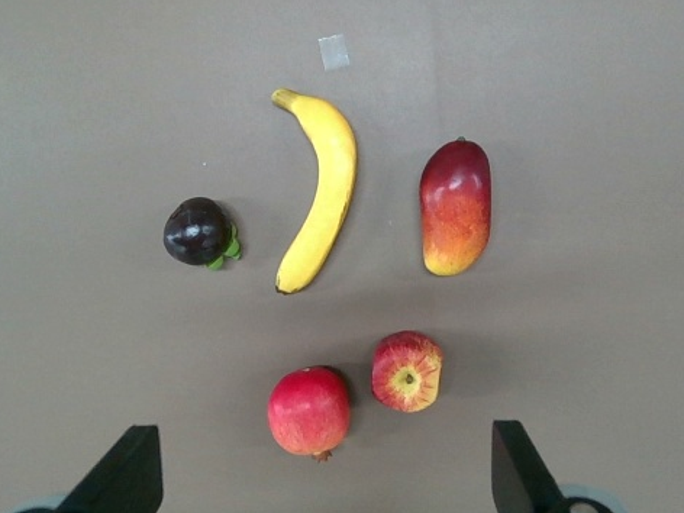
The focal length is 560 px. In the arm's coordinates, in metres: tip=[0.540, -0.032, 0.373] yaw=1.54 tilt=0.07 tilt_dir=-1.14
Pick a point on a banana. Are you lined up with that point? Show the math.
Banana: at (323, 190)
Spot straight below the gripper: (380, 240)
Error right in the image ≈ -0.049 m
Error up in the image ≈ 0.051 m
Image right, in the arm's axes = (cos(yaw), sin(yaw)) = (cos(1.54), sin(1.54)) = (0.031, 1.000)
Image up, in the arm's axes = (-sin(yaw), cos(yaw)) = (-1.000, 0.031)
Move = error right × image right + error up × image up = -0.049 × (0.031, 1.000) + 0.051 × (-1.000, 0.031) = (-0.053, -0.047) m
Goal = tip + move = (0.540, -0.032) + (-0.053, -0.047) = (0.487, -0.079) m
Length of the move = √((-0.053)² + (-0.047)²) = 0.071 m
Lined up (within 0.02 m)? 0.071 ≥ 0.02, so no
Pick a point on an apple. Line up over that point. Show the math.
Apple: at (407, 371)
Spot straight below the gripper: (380, 240)
Error right in the image ≈ 0.025 m
Error up in the image ≈ -0.103 m
Image right, in the arm's axes = (cos(yaw), sin(yaw)) = (cos(1.54), sin(1.54)) = (0.031, 1.000)
Image up, in the arm's axes = (-sin(yaw), cos(yaw)) = (-1.000, 0.031)
Move = error right × image right + error up × image up = 0.025 × (0.031, 1.000) + (-0.103) × (-1.000, 0.031) = (0.104, 0.022) m
Goal = tip + move = (0.540, -0.032) + (0.104, 0.022) = (0.644, -0.010) m
Length of the move = √(0.104² + 0.022²) = 0.106 m
Already lined up (within 0.02 m)? 0.106 ≥ 0.02, so no
